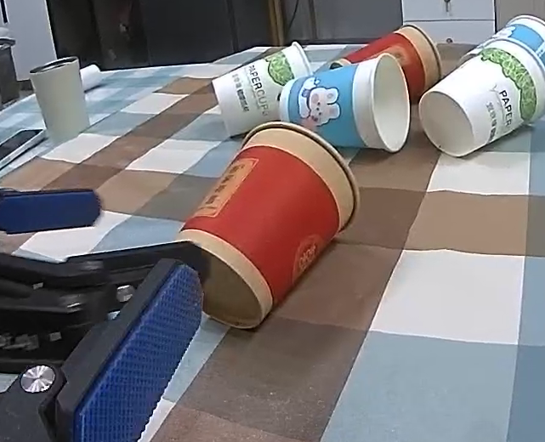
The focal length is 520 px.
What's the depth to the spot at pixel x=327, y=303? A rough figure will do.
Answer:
10 inches
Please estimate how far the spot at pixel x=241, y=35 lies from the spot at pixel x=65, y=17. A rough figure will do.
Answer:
49 inches
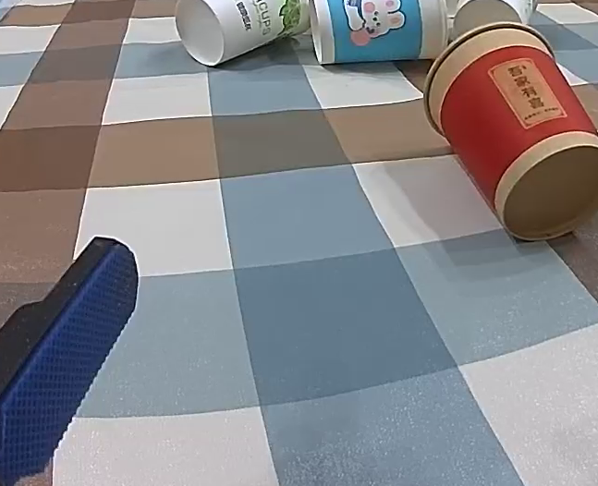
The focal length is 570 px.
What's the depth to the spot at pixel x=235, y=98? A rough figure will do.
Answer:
13 inches
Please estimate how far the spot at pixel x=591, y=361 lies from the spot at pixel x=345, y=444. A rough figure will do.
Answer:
4 inches
